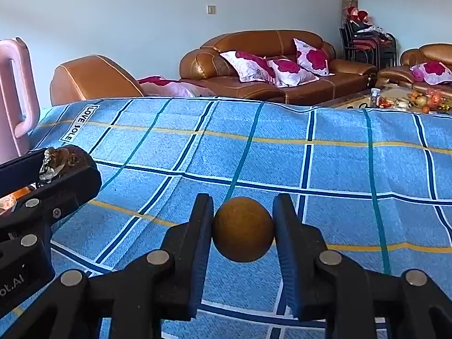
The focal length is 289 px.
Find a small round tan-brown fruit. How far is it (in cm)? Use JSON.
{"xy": [243, 229], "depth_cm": 10.6}
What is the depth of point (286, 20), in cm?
335.5
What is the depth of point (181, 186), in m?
0.316
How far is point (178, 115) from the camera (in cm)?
43.0
